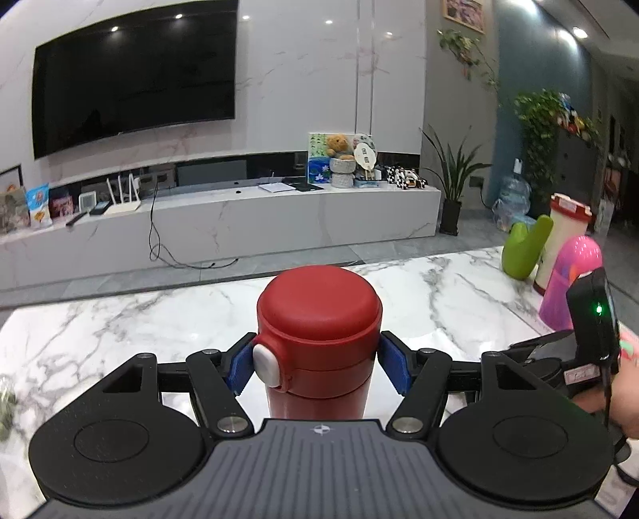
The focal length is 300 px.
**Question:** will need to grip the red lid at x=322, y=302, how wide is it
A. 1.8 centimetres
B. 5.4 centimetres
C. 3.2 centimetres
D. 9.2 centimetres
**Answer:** B. 5.4 centimetres

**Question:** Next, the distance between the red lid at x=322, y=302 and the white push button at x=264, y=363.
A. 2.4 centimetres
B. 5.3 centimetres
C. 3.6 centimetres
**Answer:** C. 3.6 centimetres

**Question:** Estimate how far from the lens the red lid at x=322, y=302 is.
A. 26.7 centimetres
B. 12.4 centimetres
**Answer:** B. 12.4 centimetres

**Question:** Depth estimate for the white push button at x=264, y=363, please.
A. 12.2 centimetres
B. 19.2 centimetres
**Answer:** A. 12.2 centimetres

